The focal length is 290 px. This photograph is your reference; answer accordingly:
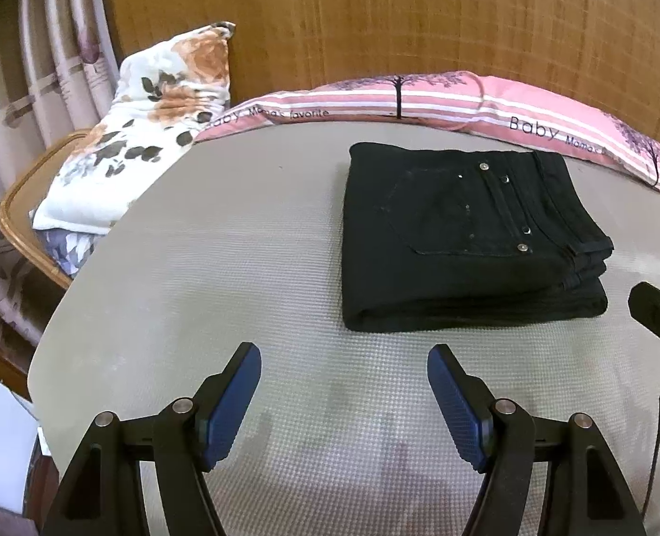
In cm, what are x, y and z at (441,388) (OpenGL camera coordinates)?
(4.0, -4.4, -9.4)

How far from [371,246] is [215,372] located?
6.51 inches

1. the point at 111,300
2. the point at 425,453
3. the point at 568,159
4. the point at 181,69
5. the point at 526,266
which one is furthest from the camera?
the point at 181,69

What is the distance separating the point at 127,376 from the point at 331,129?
1.513 ft

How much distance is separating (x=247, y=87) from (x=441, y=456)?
31.74 inches

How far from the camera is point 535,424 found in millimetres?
62

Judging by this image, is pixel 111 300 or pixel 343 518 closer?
pixel 343 518

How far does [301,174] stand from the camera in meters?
0.38

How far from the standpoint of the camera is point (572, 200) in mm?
218

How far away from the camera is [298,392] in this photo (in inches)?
7.59

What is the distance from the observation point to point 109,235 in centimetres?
35.5

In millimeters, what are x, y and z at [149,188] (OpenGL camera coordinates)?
(-320, 139, -430)

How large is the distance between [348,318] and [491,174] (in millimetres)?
214

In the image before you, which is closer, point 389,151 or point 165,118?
point 389,151

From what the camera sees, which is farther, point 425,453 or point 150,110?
point 150,110

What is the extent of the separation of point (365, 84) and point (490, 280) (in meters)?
0.41

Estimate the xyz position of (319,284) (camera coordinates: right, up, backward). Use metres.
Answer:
(-0.009, -0.014, -0.255)

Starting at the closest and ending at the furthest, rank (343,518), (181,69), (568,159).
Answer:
1. (343,518)
2. (568,159)
3. (181,69)

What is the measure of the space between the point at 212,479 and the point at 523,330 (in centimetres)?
26.3

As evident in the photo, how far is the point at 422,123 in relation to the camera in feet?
1.43

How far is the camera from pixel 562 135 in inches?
13.46

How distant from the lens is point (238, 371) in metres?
0.09

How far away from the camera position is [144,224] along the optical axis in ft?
1.17
